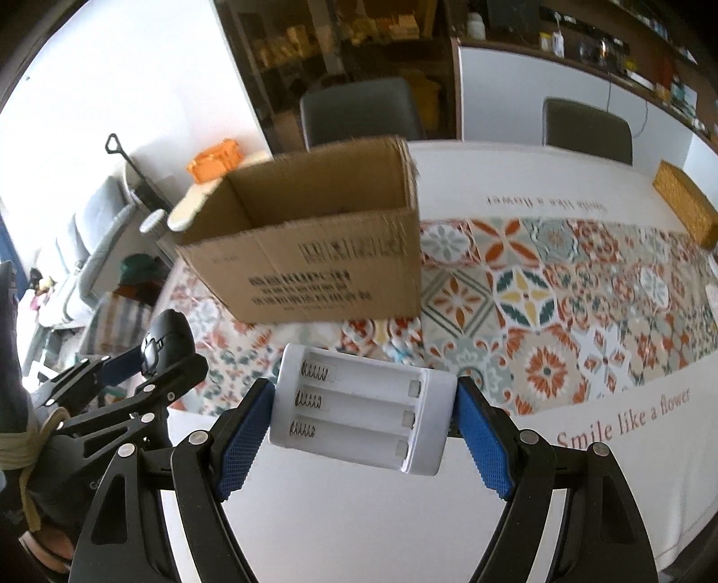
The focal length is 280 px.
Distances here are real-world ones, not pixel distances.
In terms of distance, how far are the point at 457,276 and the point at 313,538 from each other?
34.4 centimetres

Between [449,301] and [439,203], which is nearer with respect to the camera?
[449,301]

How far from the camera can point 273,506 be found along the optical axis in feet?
0.725

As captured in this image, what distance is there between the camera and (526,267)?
0.324 metres

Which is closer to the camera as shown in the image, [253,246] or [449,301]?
[253,246]

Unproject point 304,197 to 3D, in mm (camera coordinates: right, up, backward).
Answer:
(-77, 146, -337)

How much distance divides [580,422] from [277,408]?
296 millimetres

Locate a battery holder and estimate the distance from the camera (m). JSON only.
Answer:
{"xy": [359, 417], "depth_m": 0.103}

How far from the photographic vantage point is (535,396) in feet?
0.779

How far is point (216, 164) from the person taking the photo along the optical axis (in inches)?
47.53

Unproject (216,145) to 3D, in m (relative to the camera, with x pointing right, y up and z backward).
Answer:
(-0.901, 1.008, -1.307)

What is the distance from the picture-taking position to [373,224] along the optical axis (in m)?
0.193

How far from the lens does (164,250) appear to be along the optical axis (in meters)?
1.293

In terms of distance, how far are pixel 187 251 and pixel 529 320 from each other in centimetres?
37.6

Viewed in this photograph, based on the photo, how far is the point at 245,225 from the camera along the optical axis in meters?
0.356

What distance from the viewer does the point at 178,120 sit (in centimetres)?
111.6

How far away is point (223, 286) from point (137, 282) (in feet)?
1.183

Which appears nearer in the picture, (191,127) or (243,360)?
(243,360)
